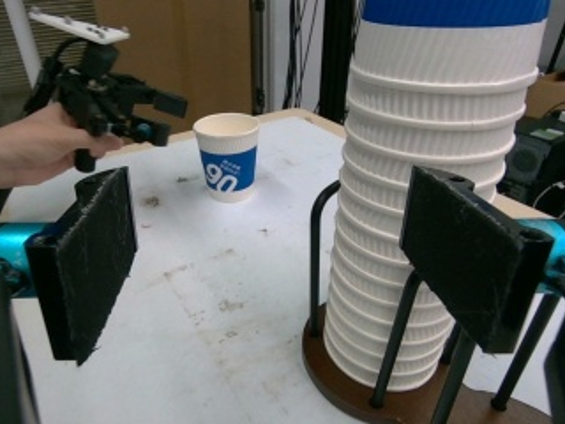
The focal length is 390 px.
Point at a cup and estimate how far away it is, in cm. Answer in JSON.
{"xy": [237, 166], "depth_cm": 44.9}
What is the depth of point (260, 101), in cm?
216.3
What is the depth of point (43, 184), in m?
0.544
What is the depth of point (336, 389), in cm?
25.0
